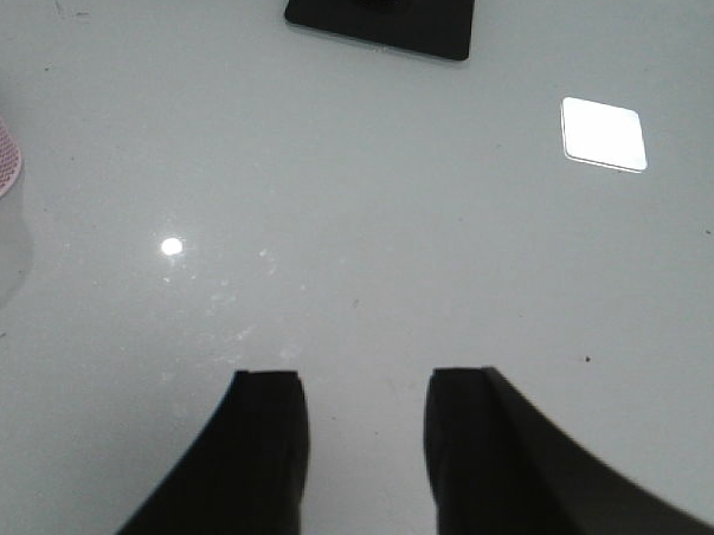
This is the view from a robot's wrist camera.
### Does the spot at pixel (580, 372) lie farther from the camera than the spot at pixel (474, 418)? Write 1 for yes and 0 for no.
1

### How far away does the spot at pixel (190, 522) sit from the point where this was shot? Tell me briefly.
Close to 72 mm.

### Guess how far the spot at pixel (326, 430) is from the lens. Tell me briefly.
Looks like 323 mm.

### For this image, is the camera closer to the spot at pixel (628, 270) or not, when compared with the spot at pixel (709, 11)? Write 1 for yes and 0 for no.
1

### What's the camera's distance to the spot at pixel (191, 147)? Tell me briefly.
Close to 412 mm.

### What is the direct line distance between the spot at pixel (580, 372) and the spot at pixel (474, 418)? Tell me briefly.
Close to 295 mm.

